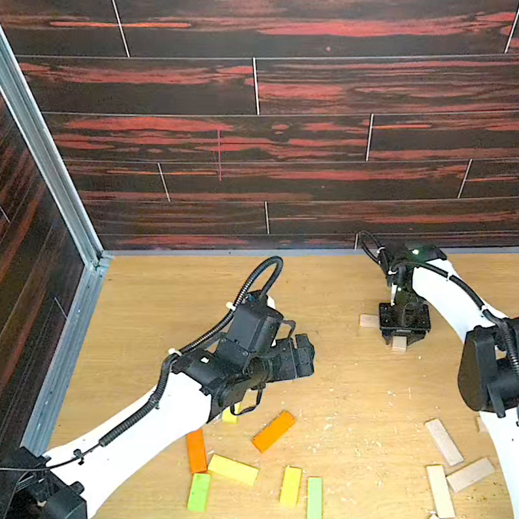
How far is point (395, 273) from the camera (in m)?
0.83
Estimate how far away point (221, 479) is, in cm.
86.4
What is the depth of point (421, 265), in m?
0.79
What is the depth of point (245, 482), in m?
0.86
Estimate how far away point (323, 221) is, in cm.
116.7
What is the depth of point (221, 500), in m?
0.84
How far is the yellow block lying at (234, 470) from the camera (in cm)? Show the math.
Real span ≈ 9.4 cm
Opposite edges: (209, 461), (258, 478)
Span in the image = √((258 − 209)² + (478 − 461)²) = 52 px
Focal length ≈ 480 px
Depth = focal length × real span / span in the image = 480 × 9.4 / 52 = 86.8 cm
